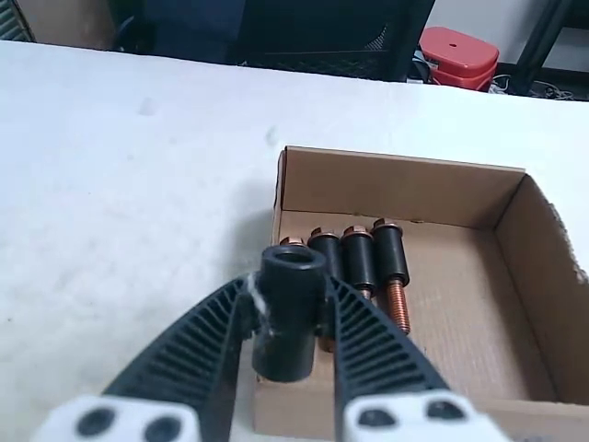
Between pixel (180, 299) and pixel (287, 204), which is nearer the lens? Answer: Pixel (180, 299) is nearer the lens.
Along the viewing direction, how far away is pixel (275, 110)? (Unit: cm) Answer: About 36.6cm.
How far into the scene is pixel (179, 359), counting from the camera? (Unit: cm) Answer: Approximately 9.4cm.
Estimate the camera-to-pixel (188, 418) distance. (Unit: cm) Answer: I'd estimate 7.3cm.
